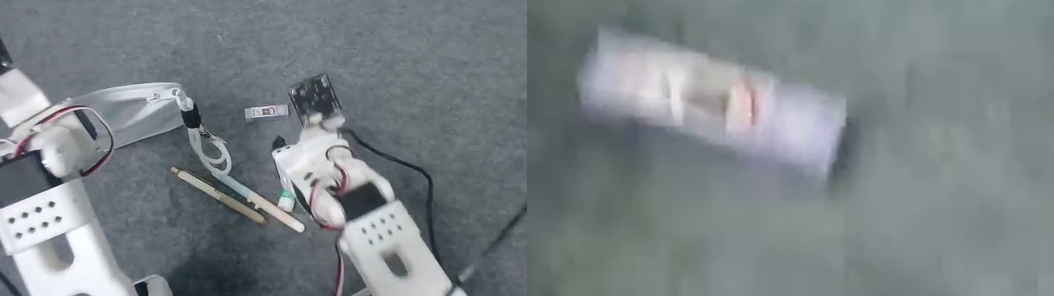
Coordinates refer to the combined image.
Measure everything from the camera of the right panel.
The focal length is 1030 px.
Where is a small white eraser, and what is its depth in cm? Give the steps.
Position in the image: (711, 101)
Edge pixels: (582, 67), (843, 139)
Span in pixels = √((843 - 582)² + (139 - 67)²) = 271 px
True span ≈ 6.6 cm
Depth = focal length × true span / span in pixels = 1030 × 6.6 / 271 = 25.1 cm
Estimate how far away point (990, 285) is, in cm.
23.5
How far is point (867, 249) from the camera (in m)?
0.239
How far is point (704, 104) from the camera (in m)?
0.246
